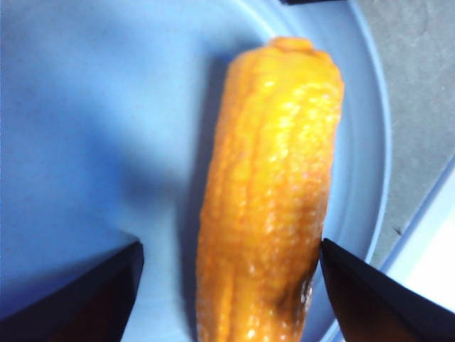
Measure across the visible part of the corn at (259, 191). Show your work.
Actual size ≈ 4.4 cm
Opposite edges: (207, 182), (326, 203)
Size in pixels = √((326 − 207)² + (203 − 182)²) = 121 px
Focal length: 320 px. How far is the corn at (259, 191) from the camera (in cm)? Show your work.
Distance from the camera = focal length × actual size ÷ size in pixels = 320 × 4.4 ÷ 121 = 11.6 cm
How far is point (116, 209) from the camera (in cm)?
12.6
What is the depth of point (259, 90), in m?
0.110
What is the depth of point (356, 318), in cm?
9.4
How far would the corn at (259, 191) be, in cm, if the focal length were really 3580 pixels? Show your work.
Distance from the camera = focal length × actual size ÷ size in pixels = 3580 × 4.4 ÷ 121 = 130.2 cm
